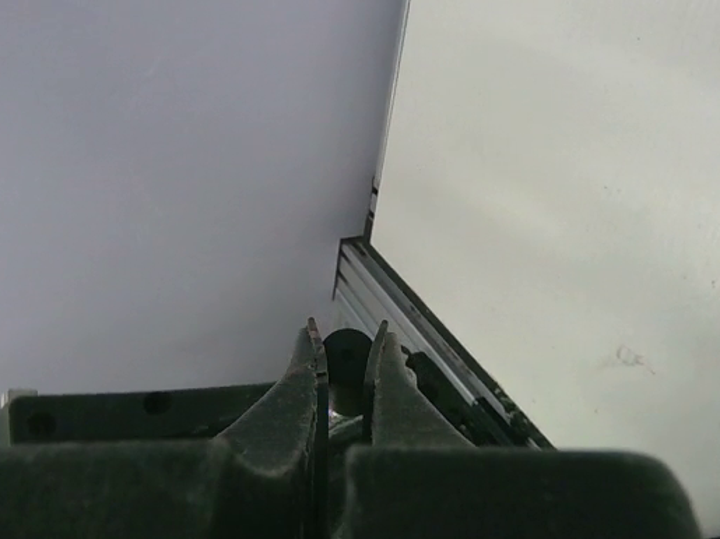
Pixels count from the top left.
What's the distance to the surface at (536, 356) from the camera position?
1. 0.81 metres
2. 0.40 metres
2.
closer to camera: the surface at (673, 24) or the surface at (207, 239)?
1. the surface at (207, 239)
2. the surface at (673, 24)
2.
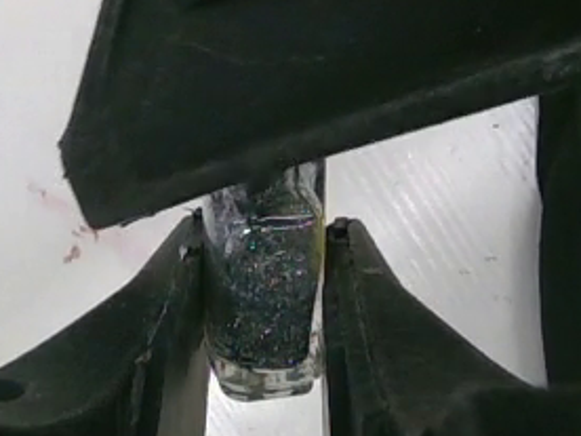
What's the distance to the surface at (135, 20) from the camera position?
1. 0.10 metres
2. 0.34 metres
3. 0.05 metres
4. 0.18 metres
1.
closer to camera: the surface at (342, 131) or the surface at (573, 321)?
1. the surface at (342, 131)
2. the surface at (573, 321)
1.
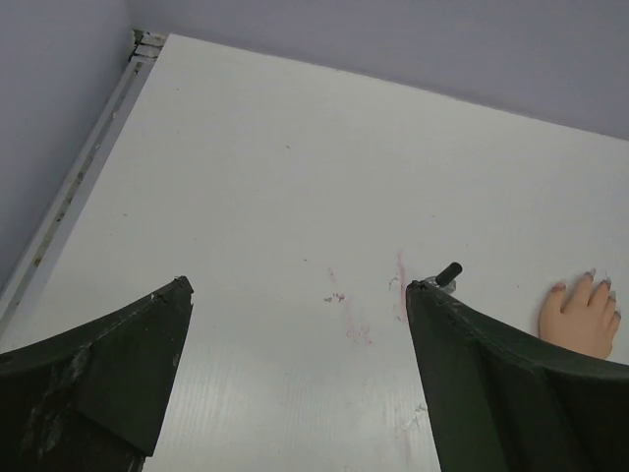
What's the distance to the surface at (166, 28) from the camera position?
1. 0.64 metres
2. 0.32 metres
1.
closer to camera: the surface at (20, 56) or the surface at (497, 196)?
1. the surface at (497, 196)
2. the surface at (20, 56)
2.
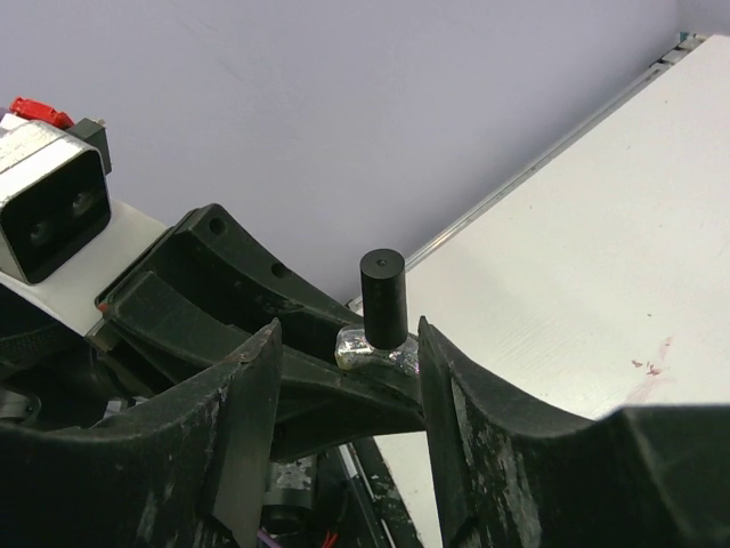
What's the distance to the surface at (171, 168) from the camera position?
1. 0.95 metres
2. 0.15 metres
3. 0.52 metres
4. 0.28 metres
3.
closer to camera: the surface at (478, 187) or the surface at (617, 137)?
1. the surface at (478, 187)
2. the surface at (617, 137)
2.
